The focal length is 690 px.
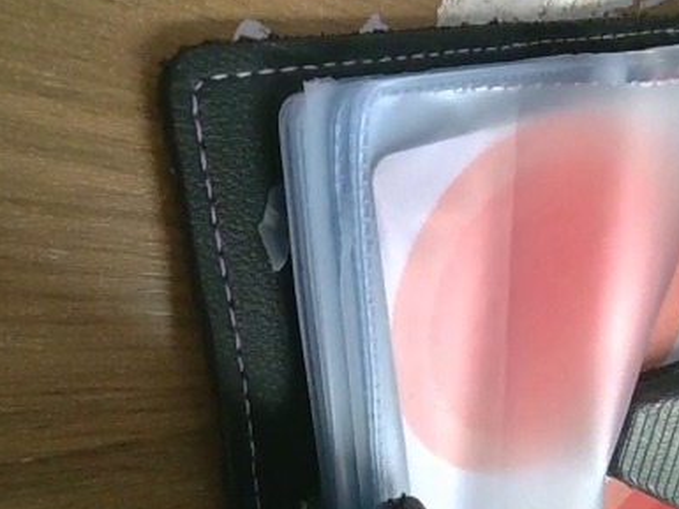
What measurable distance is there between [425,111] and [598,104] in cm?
3.3

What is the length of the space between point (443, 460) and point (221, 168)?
0.172 ft

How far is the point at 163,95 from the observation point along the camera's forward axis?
0.242 feet

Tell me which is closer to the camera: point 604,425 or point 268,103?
point 268,103

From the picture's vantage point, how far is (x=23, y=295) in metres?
0.07

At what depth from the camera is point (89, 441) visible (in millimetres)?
76

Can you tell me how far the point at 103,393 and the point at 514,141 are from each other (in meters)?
0.06

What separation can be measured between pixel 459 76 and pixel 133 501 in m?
0.07

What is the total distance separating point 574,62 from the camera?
0.10 metres

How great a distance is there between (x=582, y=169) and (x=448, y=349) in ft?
0.11

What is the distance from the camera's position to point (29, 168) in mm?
67

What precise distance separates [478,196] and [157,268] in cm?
4.1

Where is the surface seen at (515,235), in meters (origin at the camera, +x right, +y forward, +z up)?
(0.024, 0.095, 0.003)

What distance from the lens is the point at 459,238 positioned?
0.09m

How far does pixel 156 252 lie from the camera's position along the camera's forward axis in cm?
7.7

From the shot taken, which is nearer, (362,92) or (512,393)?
(362,92)

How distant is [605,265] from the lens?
0.345 feet

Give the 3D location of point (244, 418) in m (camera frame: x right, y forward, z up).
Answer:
(-0.012, 0.084, -0.020)

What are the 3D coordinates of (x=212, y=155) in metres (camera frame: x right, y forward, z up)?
(-0.014, 0.075, 0.011)

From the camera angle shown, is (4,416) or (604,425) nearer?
(4,416)

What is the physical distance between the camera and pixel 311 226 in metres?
0.08
